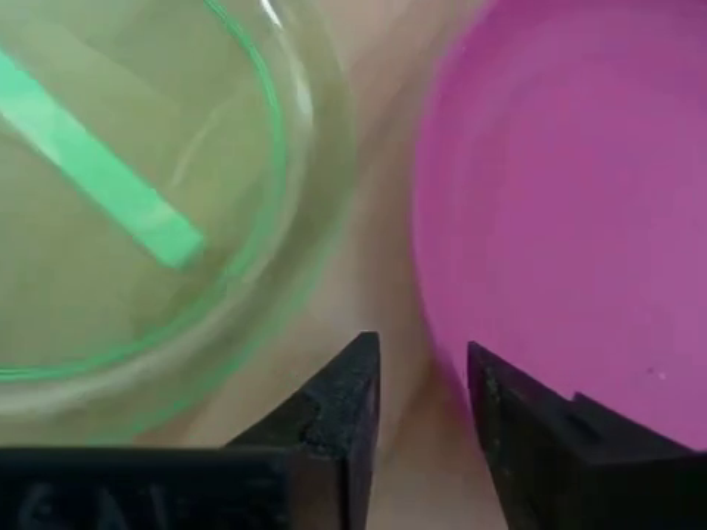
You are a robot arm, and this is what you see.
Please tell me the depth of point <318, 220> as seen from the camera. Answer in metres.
0.134 m
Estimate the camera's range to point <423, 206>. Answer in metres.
0.130 m
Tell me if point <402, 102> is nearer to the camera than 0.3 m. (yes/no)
Yes
